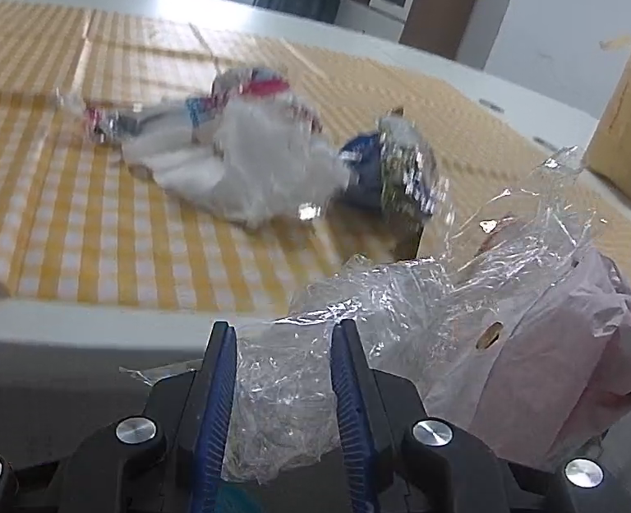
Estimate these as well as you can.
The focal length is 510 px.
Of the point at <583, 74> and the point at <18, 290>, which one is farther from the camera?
The point at <583, 74>.

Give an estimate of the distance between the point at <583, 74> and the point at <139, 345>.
3.294 m.

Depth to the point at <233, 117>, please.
0.337 m.

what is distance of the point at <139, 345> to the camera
0.233 m.

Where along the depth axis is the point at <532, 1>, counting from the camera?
2.362 m.

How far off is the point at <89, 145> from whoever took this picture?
0.371 m.

